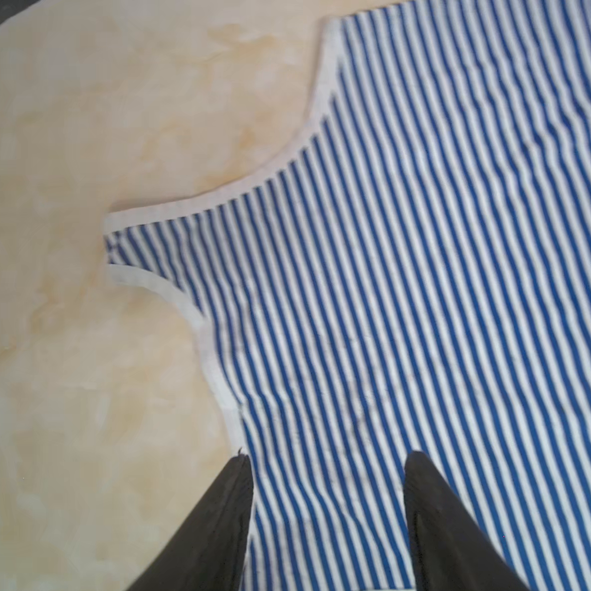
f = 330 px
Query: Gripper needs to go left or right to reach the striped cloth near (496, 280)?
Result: Right
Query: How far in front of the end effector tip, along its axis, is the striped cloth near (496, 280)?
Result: 0.131 m
